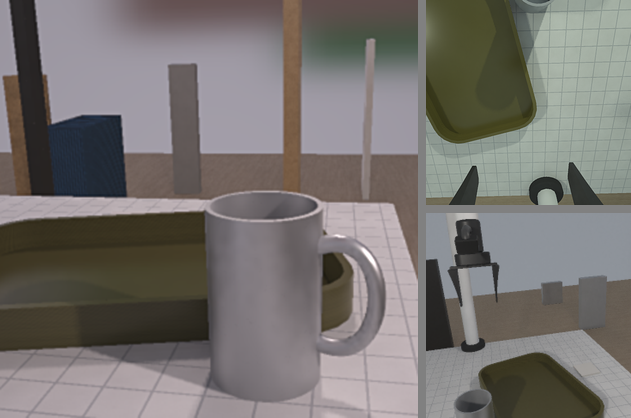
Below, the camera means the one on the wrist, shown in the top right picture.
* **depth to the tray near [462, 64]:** 35.0 cm
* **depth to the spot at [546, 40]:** 34.5 cm
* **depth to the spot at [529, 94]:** 38.2 cm
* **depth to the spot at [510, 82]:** 36.9 cm
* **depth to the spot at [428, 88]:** 36.4 cm
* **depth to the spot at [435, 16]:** 31.5 cm
